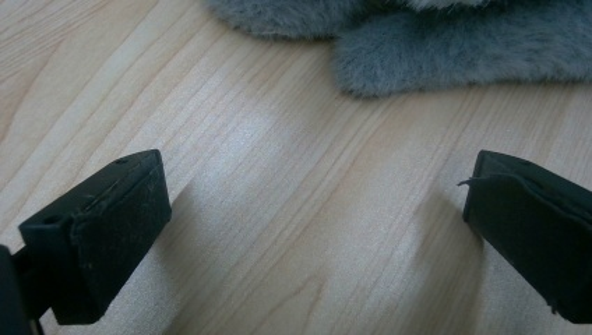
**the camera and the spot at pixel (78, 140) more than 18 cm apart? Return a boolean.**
False

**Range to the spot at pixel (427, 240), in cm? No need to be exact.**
9

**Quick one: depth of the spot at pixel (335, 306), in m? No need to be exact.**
0.09

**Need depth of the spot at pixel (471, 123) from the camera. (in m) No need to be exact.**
0.11

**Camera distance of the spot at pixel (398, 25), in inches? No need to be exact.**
4

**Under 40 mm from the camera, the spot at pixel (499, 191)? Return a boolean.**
False

